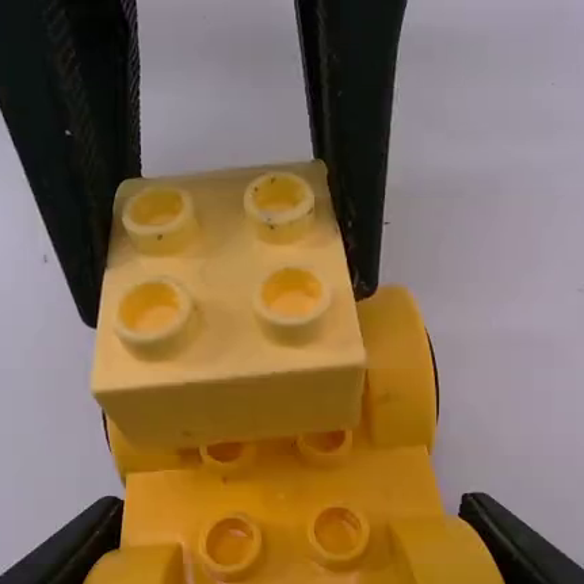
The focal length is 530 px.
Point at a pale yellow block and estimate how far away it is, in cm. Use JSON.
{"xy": [237, 376], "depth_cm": 6.2}
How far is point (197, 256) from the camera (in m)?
0.072
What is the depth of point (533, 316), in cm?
13.2
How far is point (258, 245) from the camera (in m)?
0.072
